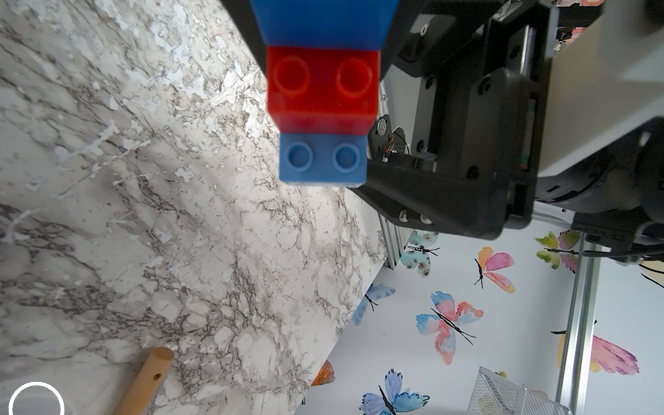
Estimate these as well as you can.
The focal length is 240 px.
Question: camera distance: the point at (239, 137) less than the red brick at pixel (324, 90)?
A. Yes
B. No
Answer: B. No

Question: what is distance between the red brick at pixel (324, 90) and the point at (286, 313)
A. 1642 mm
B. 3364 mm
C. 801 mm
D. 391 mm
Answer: D. 391 mm

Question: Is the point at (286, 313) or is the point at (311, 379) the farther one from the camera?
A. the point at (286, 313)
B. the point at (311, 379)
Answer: B. the point at (311, 379)

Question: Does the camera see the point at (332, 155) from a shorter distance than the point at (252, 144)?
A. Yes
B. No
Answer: A. Yes

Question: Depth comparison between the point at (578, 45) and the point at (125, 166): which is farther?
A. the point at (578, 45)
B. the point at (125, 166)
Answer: B. the point at (125, 166)

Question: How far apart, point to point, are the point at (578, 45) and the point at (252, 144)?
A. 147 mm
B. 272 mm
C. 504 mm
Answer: B. 272 mm

